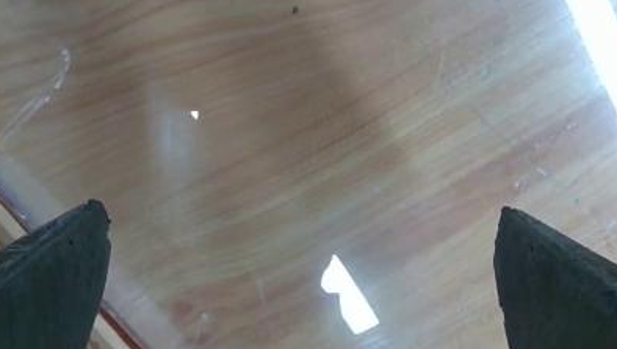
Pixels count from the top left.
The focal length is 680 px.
- Depth check: which is nearer the camera, the spot at (313, 266) or the spot at (63, 274)?
- The spot at (63, 274).
- Depth to the spot at (39, 116), please. A rough figure will do.
- 180 millimetres.
- How far is the spot at (122, 179) from me, looking through this camera? A rough figure will do.
- 186 millimetres.
- How much distance separates the camera from the spot at (137, 11)? A rough figure will do.
- 173 millimetres.
- the depth at the spot at (436, 7)? A rough figure will do.
- 176 millimetres.
- What's the range from the camera to the spot at (434, 5)? A rough figure will do.
- 176 millimetres.
